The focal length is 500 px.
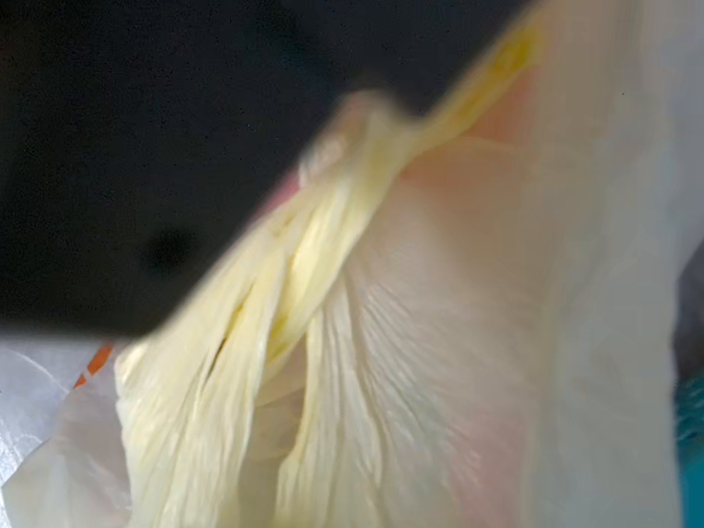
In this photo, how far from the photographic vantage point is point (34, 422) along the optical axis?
7.63 inches

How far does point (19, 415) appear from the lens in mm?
192

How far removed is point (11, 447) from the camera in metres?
0.19

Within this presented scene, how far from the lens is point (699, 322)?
28.2cm
